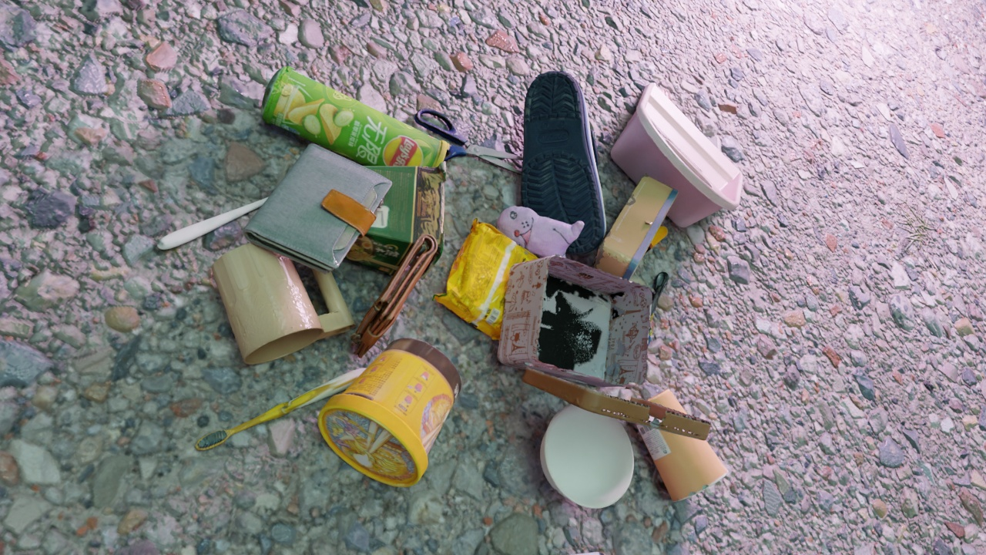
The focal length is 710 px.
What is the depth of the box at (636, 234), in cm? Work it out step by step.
Opposite edges: (664, 184), (610, 273)
Physical size ≈ 14.3 cm
Size in the image = √((664 − 610)² + (273 − 184)²) = 104 px
Distance from the camera = focal length × physical size ÷ size in the image = 710 × 14.3 ÷ 104 = 97.6 cm
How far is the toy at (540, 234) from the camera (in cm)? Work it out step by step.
Opposite edges: (496, 222), (575, 240)
Physical size ≈ 10.5 cm
Size in the image = √((575 − 496)² + (240 − 222)²) = 81 px
Distance from the camera = focal length × physical size ÷ size in the image = 710 × 10.5 ÷ 81 = 92.0 cm
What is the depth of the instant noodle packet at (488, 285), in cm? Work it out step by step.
Opposite edges: (509, 237), (465, 321)
Physical size ≈ 11.6 cm
Size in the image = √((509 − 465)² + (321 − 237)²) = 95 px
Distance from the camera = focal length × physical size ÷ size in the image = 710 × 11.6 ÷ 95 = 86.7 cm
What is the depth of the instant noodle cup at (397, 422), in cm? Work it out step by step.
Opposite edges: (423, 341), (357, 471)
Physical size ≈ 15.0 cm
Size in the image = √((423 − 357)² + (471 − 341)²) = 146 px
Distance from the camera = focal length × physical size ÷ size in the image = 710 × 15.0 ÷ 146 = 72.9 cm
